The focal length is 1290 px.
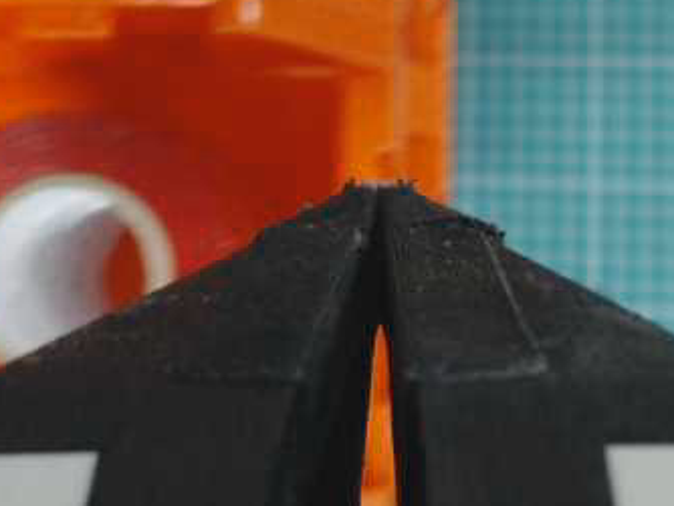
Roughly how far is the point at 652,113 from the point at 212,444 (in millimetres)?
454

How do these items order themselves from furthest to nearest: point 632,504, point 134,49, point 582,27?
point 582,27, point 134,49, point 632,504

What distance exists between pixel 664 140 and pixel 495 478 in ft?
1.483

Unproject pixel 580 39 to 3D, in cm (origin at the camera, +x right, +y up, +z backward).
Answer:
(9.6, 8.4, -50.0)

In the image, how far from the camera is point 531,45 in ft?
1.651

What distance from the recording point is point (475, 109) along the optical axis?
0.506 metres

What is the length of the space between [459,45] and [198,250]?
30.4 centimetres

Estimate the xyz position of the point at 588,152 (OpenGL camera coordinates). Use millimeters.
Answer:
(99, 39, -499)

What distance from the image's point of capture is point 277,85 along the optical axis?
27.1 centimetres

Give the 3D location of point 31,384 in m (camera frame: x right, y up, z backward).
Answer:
(-0.016, -0.007, -0.069)

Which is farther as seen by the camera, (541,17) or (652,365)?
(541,17)

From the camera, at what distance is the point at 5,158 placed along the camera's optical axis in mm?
225

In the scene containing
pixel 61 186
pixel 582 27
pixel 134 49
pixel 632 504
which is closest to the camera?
pixel 632 504

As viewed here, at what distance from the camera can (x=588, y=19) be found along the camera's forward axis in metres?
0.500

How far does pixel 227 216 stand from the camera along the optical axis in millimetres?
231

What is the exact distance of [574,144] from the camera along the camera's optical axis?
500 mm

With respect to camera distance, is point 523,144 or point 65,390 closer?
point 65,390

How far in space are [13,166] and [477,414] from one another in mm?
173

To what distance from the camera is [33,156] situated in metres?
0.225

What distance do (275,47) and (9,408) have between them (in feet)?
0.567

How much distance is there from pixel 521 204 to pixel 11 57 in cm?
26.0

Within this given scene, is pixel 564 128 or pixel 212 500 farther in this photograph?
pixel 564 128

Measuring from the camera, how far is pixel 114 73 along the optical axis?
0.287 meters
